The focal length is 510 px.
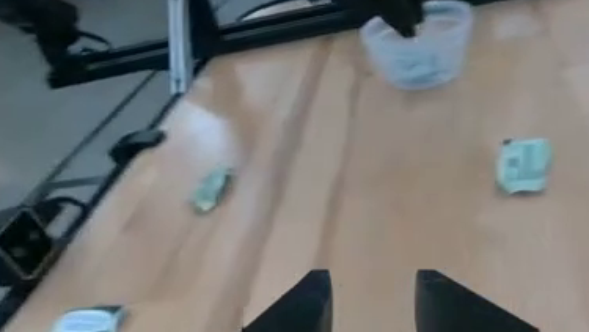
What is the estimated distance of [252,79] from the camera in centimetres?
62.6

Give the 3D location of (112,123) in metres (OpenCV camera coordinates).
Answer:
(-1.078, -0.246, 3.103)

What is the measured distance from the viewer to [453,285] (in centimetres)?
9.4

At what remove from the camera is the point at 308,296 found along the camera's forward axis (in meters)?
0.089

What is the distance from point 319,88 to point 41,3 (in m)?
0.423

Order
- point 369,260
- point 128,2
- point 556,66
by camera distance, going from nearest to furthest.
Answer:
point 369,260 → point 556,66 → point 128,2

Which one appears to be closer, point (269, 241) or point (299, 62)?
point (269, 241)

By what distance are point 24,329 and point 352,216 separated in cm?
24.0

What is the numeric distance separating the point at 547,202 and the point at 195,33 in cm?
53.4

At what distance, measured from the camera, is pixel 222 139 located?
1.686ft

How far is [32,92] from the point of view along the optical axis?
400.9 centimetres

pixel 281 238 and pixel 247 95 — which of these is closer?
pixel 281 238

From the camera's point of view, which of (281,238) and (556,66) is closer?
(281,238)

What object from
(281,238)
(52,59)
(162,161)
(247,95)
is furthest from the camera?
(52,59)

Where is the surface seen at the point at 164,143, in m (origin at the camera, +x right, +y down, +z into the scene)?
(-0.135, -0.022, 0.540)

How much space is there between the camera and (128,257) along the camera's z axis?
38.8 centimetres

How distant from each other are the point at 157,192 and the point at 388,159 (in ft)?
0.676

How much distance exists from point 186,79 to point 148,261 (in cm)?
33.3

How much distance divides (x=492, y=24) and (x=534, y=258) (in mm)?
368

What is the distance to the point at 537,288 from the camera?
0.863ft

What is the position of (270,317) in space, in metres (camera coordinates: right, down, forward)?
(-0.004, 0.024, 0.080)

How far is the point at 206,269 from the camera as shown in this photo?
0.353 m

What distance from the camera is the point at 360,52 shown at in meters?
0.602
